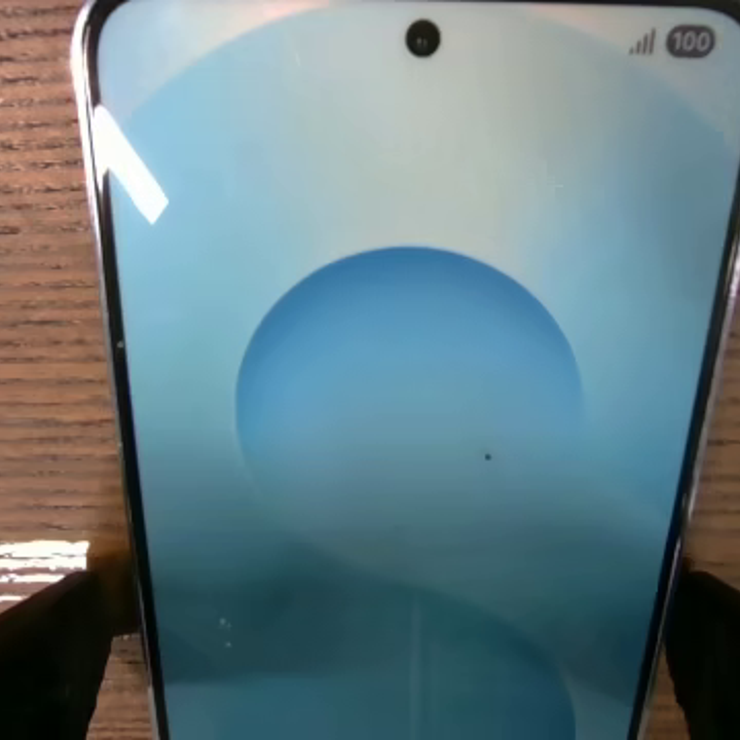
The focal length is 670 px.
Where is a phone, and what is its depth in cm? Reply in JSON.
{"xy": [424, 188], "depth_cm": 7.0}
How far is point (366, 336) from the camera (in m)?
0.076
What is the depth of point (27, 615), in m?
0.076
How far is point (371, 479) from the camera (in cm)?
8.2
